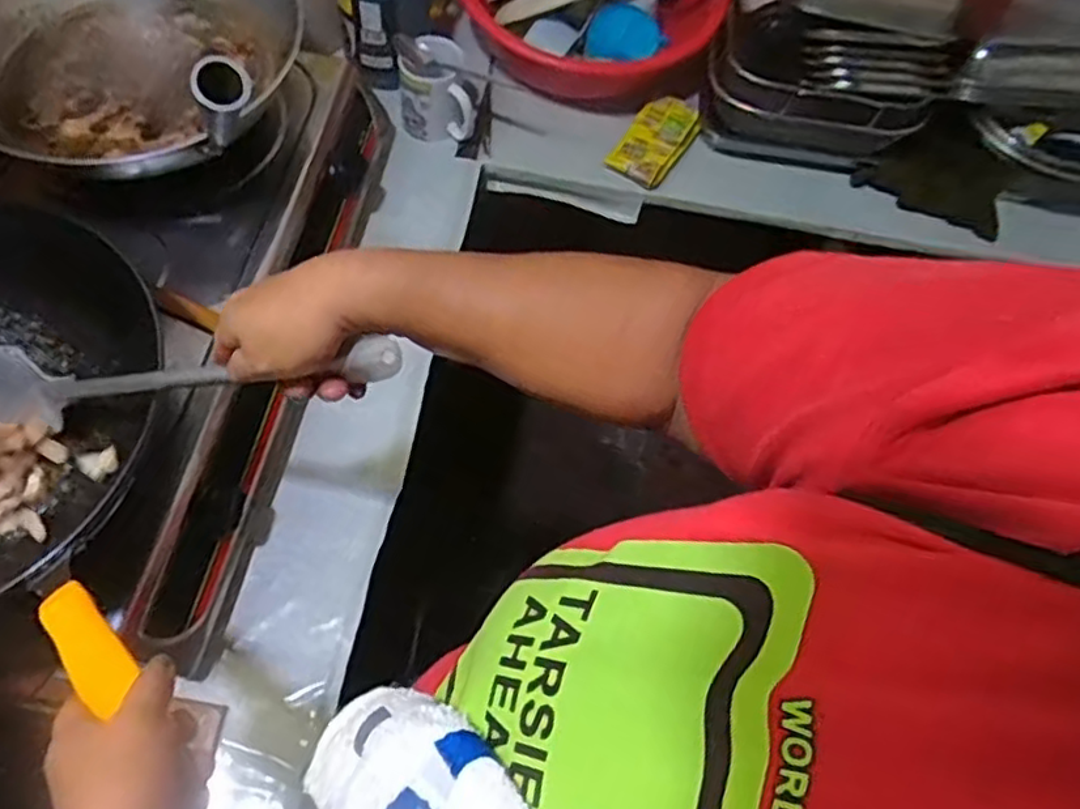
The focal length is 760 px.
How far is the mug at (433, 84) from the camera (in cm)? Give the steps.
Opposite edges: (437, 35), (437, 142)
Real span ~ 13.7 cm
Apparent span = 142 - 35 = 107 px
Distance from the camera = focal length * real span / apparent span = 760 * 13.7 / 107 = 97.3 cm
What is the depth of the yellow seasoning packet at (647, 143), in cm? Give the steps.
Opposite edges: (691, 101), (632, 182)
Real span ~ 13.1 cm
Apparent span = sqrt((691 - 632)**2 + (182 - 101)**2) = 100 px
Distance from the camera = focal length * real span / apparent span = 760 * 13.1 / 100 = 99.6 cm
